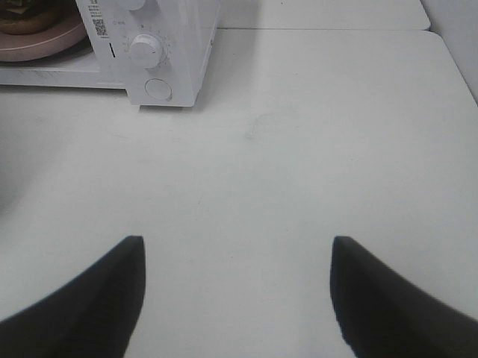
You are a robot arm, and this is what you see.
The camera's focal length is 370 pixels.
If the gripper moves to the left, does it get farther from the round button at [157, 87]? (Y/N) N
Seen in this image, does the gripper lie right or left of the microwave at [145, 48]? Right
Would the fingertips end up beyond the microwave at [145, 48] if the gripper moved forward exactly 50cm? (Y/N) Y
